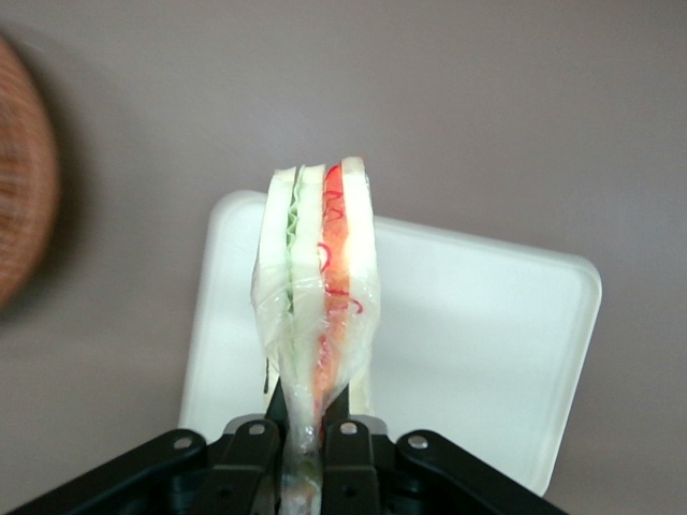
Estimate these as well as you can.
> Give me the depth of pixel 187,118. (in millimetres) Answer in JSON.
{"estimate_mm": 372}
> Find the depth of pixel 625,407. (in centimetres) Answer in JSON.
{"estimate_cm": 43.5}
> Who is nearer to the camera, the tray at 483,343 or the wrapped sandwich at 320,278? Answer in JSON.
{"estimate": "wrapped sandwich"}
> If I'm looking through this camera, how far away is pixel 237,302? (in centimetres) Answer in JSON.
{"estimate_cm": 39.2}
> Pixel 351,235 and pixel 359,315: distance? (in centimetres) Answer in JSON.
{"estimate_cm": 3.7}
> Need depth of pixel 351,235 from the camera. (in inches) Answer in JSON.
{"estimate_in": 6.7}
